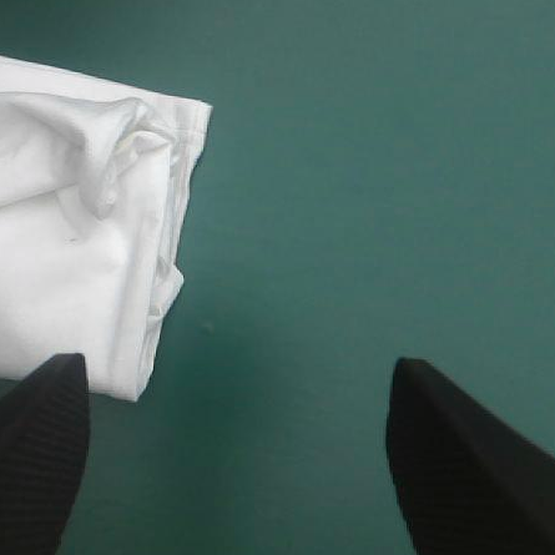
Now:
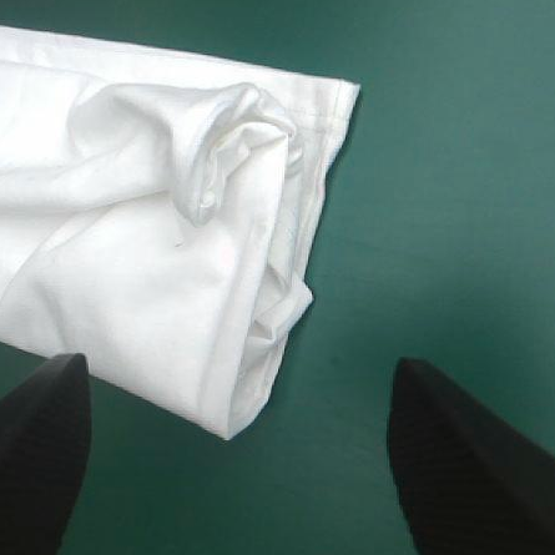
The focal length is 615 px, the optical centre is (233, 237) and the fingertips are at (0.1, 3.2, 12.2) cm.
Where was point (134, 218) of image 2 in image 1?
[22, 219]
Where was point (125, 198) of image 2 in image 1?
[13, 201]
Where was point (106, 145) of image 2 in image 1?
out of view
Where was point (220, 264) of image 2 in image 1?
[115, 253]
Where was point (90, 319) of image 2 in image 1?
out of view
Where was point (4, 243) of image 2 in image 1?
out of view
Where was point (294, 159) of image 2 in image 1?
[173, 163]
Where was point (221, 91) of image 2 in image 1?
[118, 104]
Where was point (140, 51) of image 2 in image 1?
out of view
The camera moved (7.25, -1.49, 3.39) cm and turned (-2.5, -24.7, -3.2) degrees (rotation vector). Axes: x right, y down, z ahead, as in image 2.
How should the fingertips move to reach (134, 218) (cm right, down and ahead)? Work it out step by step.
In image 1: (22, 219)
Lens distortion: small
Corrected for the turn = (22, 219) rotated by (2.5, 24.7, 3.2) degrees = (297, 189)
Disparity in x = 297 - 134 = 163 px
Pixels from centre = 297 - 233 = 64 px
Depth = (focal length * move right - pixels from centre * move ahead) / disparity = (615 * 7.25 - 64 * 3.39) / 163 = (4458.75 - 216.96) / 163 = 4241.79 / 163 = 26.0 cm
Right of the camera = (x - centre x) * depth / focal length = (134 - 233) * 26.0 / 615 = -4.2 cm
Down from the camera = (y - centre y) * depth / focal length = (218 - 237) * 26.0 / 615 = -0.8 cm
Offset = (right, down, depth) - fingertips = (-4.2, -0.8, 26.0) - (0.1, 3.2, 12.2) = (-4.3, -4.0, 13.8) cm
Between the fingers? no
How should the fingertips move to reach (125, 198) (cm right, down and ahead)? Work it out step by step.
In image 1: (13, 201)
Lens distortion: small
Corrected for the turn = (13, 201) rotated by (2.5, 24.7, 3.2) degrees = (290, 172)
Disparity in x = 290 - 125 = 165 px
Pixels from centre = 290 - 233 = 57 px
Depth = (focal length * move right - pixels from centre * move ahead) / disparity = (615 * 7.25 - 57 * 3.39) / 165 = (4458.75 - 193.23) / 165 = 4265.52 / 165 = 25.9 cm
Right of the camera = (x - centre x) * depth / focal length = (125 - 233) * 25.9 / 615 = -4.5 cm
Down from the camera = (y - centre y) * depth / focal length = (198 - 237) * 25.9 / 615 = -1.6 cm
Offset = (right, down, depth) - fingertips = (-4.5, -1.6, 25.9) - (0.1, 3.2, 12.2) = (-4.6, -4.8, 13.7) cm
Between the fingers? no
